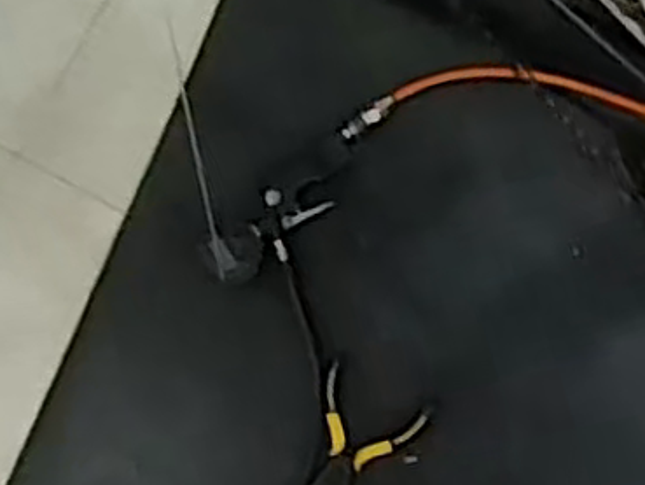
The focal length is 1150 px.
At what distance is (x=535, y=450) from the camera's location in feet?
3.815

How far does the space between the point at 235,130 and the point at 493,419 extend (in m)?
0.396

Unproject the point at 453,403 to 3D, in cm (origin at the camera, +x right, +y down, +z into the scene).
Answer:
(13.3, 16.4, 117.1)

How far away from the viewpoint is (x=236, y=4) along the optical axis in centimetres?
126.2

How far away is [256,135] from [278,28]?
0.160 meters

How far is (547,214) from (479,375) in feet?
0.598

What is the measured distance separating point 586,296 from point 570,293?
1.6cm

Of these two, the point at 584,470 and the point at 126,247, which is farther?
the point at 126,247

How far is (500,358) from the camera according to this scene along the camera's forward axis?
118.5 centimetres

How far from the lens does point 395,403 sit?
46.02 inches

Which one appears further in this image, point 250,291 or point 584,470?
point 250,291

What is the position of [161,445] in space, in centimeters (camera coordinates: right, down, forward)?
(-17.9, 22.5, 127.0)

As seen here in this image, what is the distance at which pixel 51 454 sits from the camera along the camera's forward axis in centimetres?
126.3

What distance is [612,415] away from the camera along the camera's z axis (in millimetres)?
1166

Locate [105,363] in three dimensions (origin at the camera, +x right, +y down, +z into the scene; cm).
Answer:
(-24.3, 13.5, 128.0)

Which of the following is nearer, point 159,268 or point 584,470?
point 584,470

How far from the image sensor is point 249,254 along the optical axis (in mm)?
1199

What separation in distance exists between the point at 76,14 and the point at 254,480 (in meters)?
0.570

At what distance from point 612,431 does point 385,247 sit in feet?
0.967

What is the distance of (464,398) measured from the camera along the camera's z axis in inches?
46.19

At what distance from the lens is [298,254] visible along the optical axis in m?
1.189
